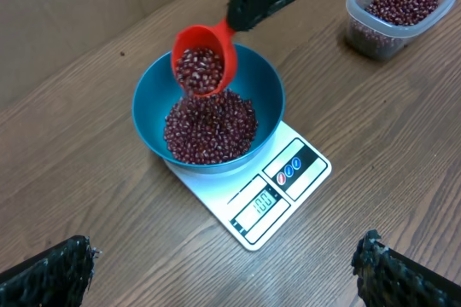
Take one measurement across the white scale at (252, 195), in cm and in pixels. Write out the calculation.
Physical size: about 14.9 cm
Edges: (208, 208), (289, 127)
Size in pixels = sqrt((289 - 208)^2 + (208 - 127)^2) = 115 px
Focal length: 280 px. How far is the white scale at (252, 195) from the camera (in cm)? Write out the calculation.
Depth = focal length * physical size / size in pixels = 280 * 14.9 / 115 = 36.3 cm
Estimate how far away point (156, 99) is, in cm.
34.5
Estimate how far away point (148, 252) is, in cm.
33.3
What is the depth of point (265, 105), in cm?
34.6
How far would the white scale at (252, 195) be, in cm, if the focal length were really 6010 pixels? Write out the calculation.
Depth = focal length * physical size / size in pixels = 6010 * 14.9 / 115 = 778.7 cm
